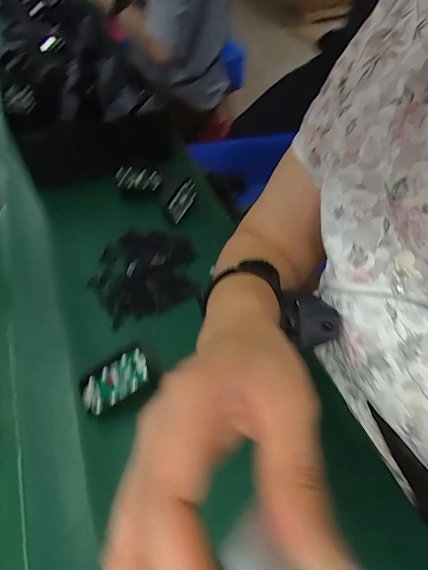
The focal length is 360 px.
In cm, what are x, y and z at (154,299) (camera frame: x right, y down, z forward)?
(-7.1, 1.8, 42.8)

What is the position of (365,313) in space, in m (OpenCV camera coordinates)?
(0.099, 0.018, 0.233)

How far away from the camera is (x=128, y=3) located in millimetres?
774

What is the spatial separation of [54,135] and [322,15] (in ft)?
7.451

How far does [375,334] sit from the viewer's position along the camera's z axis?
23.4 centimetres

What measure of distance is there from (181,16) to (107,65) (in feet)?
0.977

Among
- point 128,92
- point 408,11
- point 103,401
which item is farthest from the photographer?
point 128,92

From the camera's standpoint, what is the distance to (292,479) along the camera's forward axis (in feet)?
0.392

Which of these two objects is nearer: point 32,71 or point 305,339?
point 305,339

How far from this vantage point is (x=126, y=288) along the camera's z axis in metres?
0.428

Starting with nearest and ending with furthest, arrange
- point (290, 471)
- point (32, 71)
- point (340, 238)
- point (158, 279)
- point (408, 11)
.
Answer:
point (290, 471), point (408, 11), point (340, 238), point (158, 279), point (32, 71)

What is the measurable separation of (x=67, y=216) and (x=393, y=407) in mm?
494

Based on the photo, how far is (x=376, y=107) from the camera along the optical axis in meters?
0.206

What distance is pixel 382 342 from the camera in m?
0.233

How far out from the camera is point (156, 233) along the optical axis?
0.490m

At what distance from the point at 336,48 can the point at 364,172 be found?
2.949 feet

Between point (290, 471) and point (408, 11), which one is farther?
point (408, 11)

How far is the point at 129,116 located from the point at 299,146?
35.3 centimetres

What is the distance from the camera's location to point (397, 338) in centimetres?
22.9

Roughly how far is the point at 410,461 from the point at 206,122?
38.33 inches

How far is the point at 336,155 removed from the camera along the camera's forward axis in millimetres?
233

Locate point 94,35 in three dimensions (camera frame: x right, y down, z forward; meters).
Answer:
(-0.262, -0.545, 0.783)

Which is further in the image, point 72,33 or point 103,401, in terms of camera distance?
point 72,33
